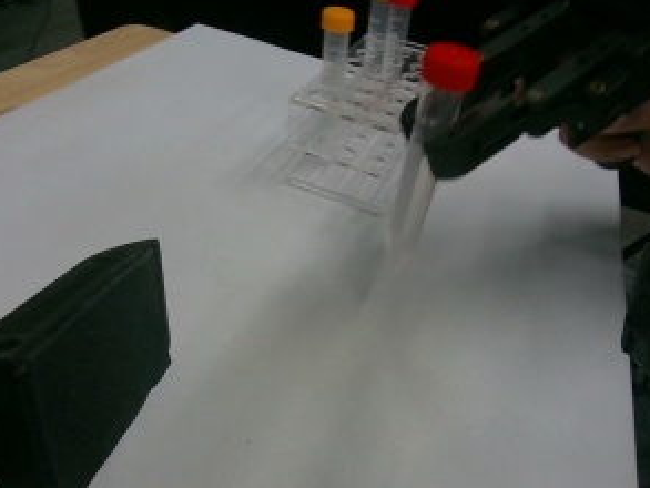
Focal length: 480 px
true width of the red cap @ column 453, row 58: 2.0 cm
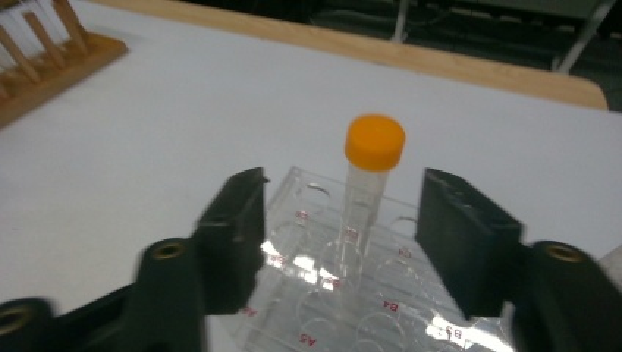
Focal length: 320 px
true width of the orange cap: 2.0 cm
